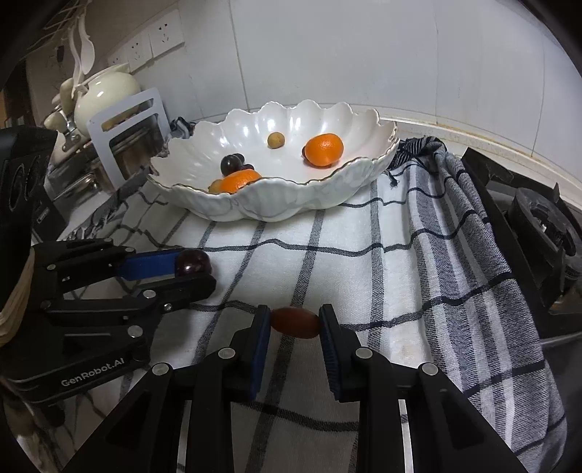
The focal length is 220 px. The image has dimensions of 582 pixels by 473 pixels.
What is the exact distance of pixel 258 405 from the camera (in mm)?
105

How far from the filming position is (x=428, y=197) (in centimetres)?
20.1

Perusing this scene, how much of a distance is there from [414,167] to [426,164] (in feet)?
0.11

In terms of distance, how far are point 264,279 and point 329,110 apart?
0.28 metres

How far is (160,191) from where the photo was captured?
16.8cm

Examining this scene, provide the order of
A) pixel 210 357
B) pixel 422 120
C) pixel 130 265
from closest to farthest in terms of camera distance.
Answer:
pixel 210 357
pixel 130 265
pixel 422 120

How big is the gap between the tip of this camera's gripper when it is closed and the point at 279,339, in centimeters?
2.3

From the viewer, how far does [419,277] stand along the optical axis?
14.2cm

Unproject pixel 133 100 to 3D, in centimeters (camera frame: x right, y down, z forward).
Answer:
(-29.6, -27.5, 26.1)

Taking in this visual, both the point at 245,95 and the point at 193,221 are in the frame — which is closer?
the point at 193,221

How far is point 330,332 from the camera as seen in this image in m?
0.10

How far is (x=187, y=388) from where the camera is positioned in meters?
0.06

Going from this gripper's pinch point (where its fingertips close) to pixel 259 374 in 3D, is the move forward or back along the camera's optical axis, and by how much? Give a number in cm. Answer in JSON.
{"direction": "back", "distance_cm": 5.3}

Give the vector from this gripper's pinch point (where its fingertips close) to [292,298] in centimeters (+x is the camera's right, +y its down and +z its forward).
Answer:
(-0.3, -0.3, 2.4)

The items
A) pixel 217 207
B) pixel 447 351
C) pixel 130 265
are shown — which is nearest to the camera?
pixel 447 351

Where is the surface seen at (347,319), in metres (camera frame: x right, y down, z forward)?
(0.035, 0.045, 0.137)

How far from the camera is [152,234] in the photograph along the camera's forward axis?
8.79 inches

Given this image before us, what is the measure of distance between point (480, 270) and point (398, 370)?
10.6 cm

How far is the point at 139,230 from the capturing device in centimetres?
23.2

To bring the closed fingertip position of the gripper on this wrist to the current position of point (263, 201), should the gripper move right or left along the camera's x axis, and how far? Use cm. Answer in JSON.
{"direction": "left", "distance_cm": 2.1}

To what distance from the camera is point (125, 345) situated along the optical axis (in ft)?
0.20

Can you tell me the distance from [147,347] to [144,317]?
0.02 m

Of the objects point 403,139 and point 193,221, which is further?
point 403,139

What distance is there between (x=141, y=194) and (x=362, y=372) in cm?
35.5

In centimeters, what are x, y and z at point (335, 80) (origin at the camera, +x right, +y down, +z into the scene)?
(6.8, -27.7, 28.7)

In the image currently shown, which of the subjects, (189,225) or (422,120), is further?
(422,120)
